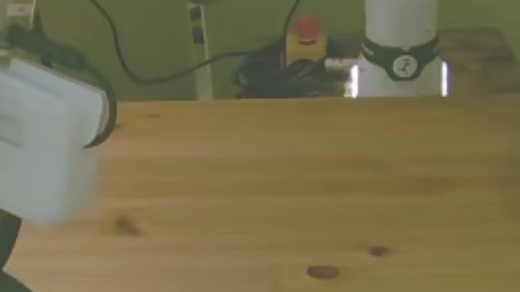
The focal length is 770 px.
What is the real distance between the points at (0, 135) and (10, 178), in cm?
2.3
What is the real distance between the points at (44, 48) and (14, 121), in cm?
4.1
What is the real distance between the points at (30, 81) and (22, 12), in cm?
4.0
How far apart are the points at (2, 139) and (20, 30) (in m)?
0.057
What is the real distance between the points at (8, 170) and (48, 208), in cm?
2.9
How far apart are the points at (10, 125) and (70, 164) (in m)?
0.037
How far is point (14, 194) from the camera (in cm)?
40.4
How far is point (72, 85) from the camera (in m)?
0.395
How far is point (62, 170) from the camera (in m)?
0.393
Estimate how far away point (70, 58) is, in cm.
39.0
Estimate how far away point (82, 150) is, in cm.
40.3
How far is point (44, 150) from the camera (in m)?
0.392
